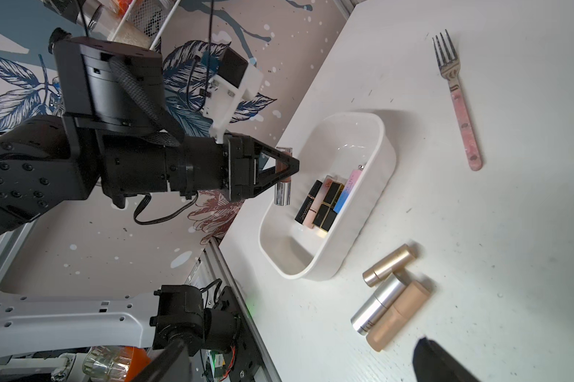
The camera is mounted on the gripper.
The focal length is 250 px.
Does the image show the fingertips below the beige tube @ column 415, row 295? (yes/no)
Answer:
Yes
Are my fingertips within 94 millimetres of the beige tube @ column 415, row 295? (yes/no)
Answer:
No
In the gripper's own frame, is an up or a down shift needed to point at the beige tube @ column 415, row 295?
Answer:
Down
